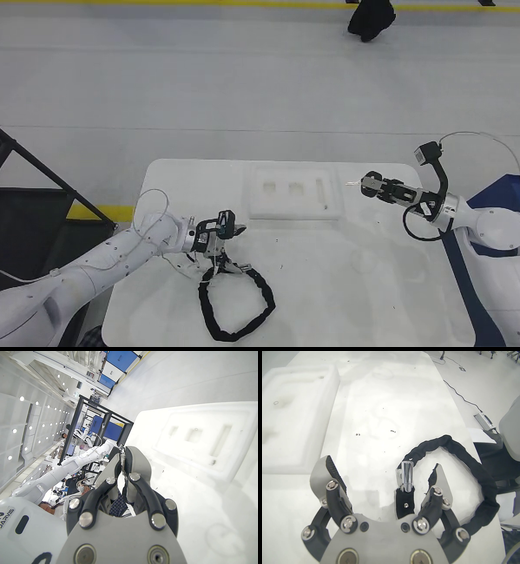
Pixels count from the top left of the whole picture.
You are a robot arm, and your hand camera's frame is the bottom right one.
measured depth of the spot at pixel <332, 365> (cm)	24.9
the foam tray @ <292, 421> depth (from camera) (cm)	17.8
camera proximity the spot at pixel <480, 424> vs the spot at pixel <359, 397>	spot at pixel <359, 397>
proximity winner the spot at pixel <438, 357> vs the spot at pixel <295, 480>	spot at pixel <295, 480>
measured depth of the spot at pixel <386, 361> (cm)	35.8
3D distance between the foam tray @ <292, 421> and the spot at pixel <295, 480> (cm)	11.4
